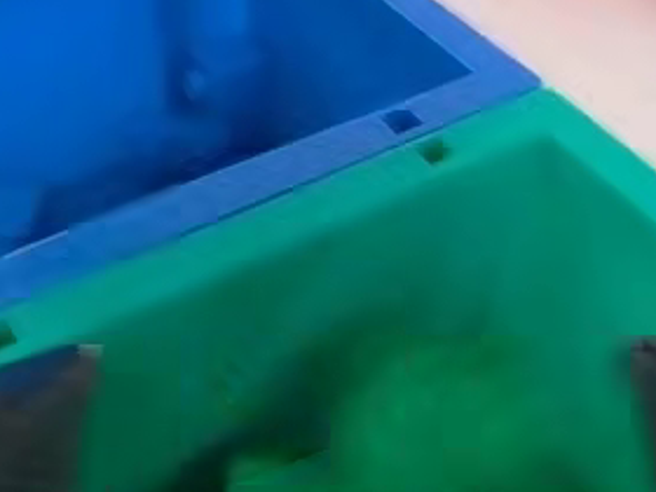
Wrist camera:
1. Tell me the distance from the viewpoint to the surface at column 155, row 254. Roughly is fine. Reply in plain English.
15 cm.
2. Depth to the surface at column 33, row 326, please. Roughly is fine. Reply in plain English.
Approximately 14 cm.
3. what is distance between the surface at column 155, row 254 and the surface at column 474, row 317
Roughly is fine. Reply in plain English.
Roughly 8 cm.
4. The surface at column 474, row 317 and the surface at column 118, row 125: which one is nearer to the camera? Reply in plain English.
The surface at column 474, row 317 is nearer the lens.
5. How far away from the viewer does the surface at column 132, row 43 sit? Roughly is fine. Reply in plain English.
The camera is 25 cm from the surface at column 132, row 43.
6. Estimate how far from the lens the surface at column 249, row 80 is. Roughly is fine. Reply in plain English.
27 cm.
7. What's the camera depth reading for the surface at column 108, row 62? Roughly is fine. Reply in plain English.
25 cm from the camera.
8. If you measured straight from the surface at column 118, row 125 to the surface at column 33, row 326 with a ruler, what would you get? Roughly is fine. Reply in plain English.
Close to 13 cm.
